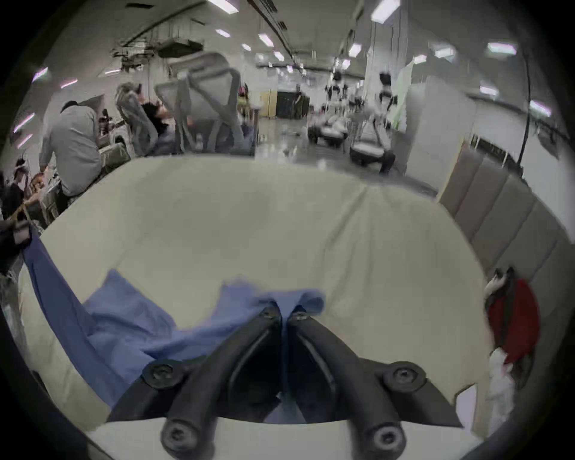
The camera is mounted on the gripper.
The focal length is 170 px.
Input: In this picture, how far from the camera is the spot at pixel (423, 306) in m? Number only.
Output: 0.260
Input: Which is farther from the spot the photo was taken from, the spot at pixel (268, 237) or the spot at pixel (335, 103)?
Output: spot at pixel (335, 103)
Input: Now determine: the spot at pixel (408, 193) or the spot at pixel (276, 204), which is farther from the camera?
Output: spot at pixel (408, 193)
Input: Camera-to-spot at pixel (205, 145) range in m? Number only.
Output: 0.865
